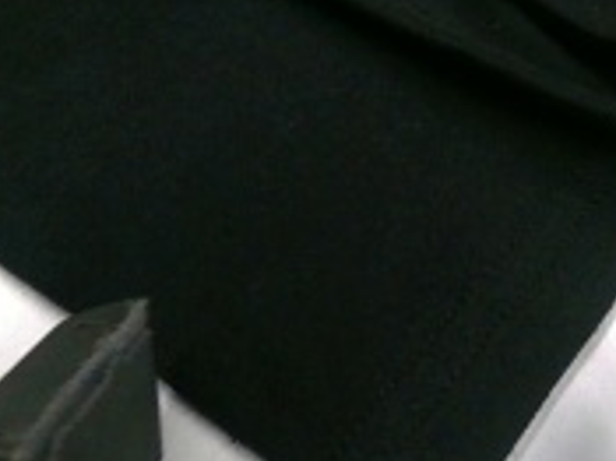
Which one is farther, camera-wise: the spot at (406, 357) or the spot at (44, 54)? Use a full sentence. Ranking the spot at (406, 357) and the spot at (44, 54) by depth, the farther comes out as the spot at (44, 54).
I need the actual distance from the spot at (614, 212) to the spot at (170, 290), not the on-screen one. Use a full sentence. Measured in 3D, the distance from the spot at (614, 212) to the spot at (170, 290) is 7.5 centimeters.
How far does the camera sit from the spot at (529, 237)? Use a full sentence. The estimated depth of the spot at (529, 237) from the camera is 12.6 centimeters.
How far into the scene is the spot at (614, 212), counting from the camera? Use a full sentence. Relative to the camera, the spot at (614, 212) sits at a depth of 12.9 centimeters.
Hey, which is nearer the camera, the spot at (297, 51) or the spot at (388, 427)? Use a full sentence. Of the spot at (297, 51) and the spot at (388, 427), nearest the camera position is the spot at (388, 427).
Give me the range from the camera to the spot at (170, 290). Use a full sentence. The scene depth at the spot at (170, 290) is 11.8 centimeters.
